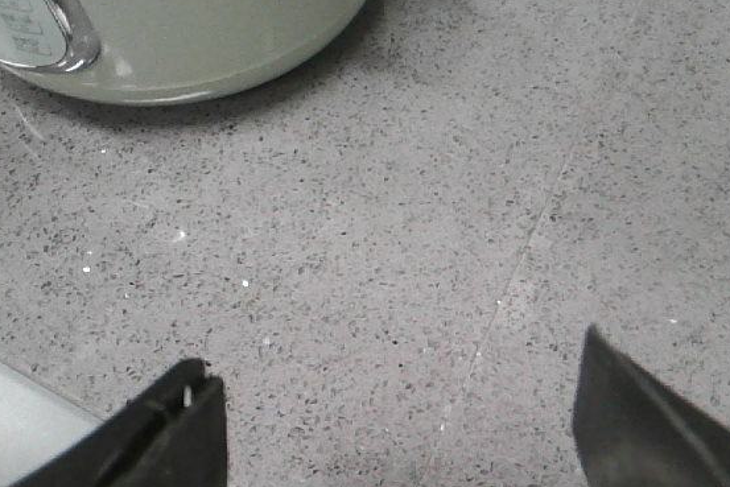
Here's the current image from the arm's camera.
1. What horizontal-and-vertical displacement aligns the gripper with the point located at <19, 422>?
Left: 15 centimetres, down: 10 centimetres.
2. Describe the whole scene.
A grey surface with dark and white speckles fills most of the view, crossed by a thin seam-like line on the right. The lower part of a glossy pale green object with a silver-edged panel sits at the top left. Two blurry dark gripper fingers reach in from the bottom, and a smooth pale grey shape fills the lower left corner.
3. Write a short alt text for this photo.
A speckled grey surface with the base of a pale green rounded object at the top left and dark gripper fingers at the bottom.
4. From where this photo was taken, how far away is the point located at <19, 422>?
27 centimetres.
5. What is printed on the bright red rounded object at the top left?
The rounded object at the top left is pale green, not red, and its panel has faint markings too blurry to read.
